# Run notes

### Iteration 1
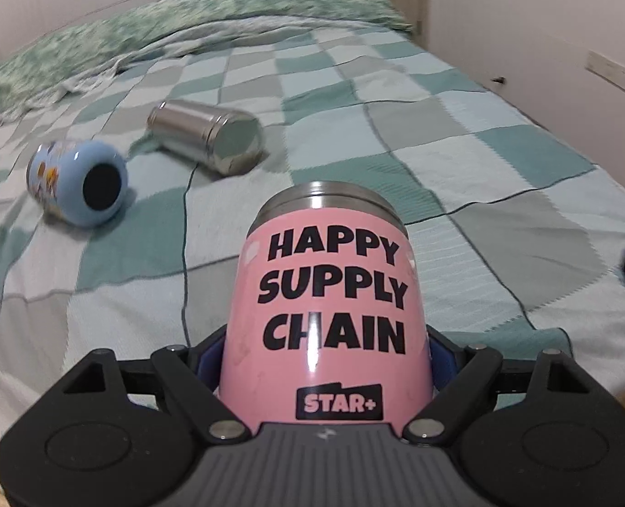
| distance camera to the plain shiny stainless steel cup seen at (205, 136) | 28.3 centimeters |
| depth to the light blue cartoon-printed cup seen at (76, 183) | 23.1 centimeters |
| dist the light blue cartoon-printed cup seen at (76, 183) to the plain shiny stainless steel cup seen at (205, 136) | 12.4 centimeters |
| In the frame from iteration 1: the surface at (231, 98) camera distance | 45.1 centimeters |
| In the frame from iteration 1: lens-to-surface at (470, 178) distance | 26.8 centimeters |

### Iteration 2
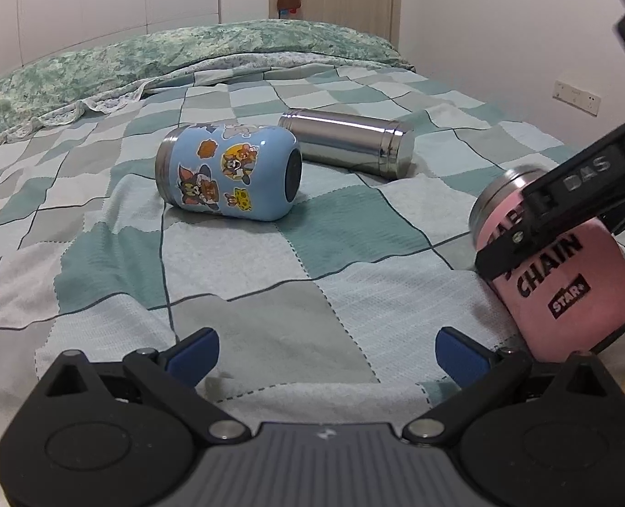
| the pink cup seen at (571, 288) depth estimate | 12.8 centimeters |
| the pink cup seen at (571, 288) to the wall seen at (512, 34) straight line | 173.9 centimeters |
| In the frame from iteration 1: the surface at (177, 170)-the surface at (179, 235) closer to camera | The surface at (179, 235) |
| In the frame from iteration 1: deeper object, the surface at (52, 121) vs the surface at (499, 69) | The surface at (499, 69) |
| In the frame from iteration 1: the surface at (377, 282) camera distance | 10.1 centimeters |
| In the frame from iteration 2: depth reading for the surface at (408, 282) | 21.5 centimeters |
